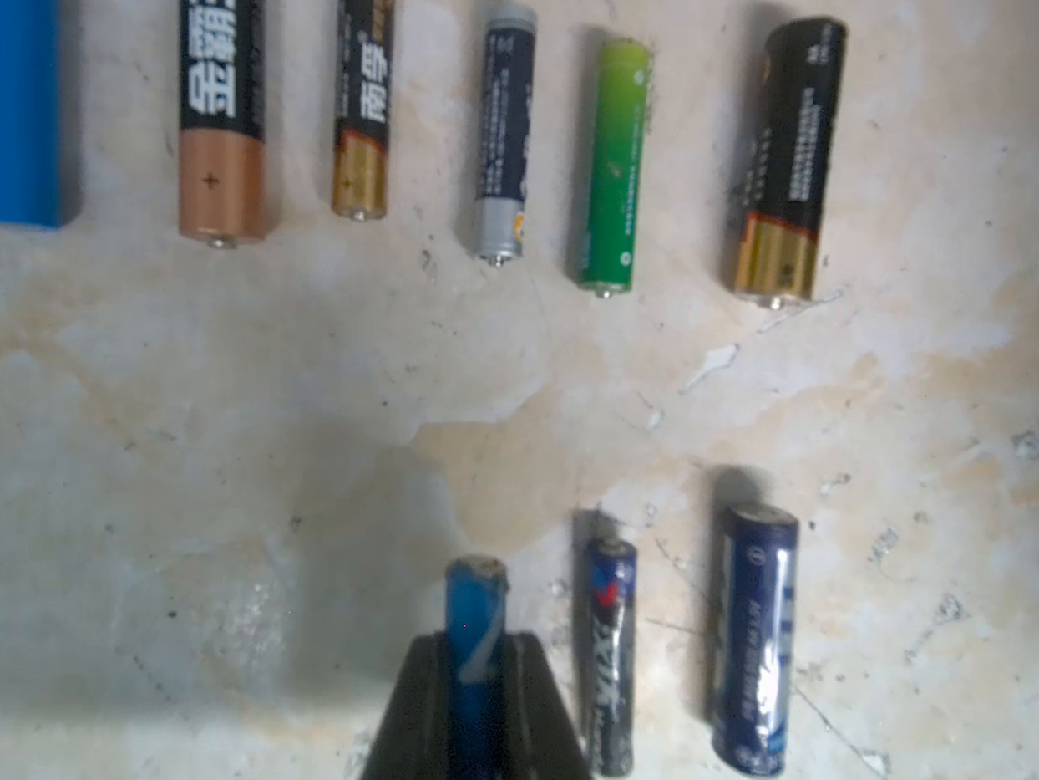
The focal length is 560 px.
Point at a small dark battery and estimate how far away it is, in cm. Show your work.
Pixel: (612, 555)
Edges: (611, 777), (612, 537)
Apparent size = √((612 - 611)² + (777 - 537)²) = 240 px
Actual size ≈ 4.5 cm
Depth = focal length × actual size / apparent size = 560 × 4.5 / 240 = 10.5 cm
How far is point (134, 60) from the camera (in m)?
0.102
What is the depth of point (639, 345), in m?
0.115
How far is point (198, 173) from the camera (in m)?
0.092
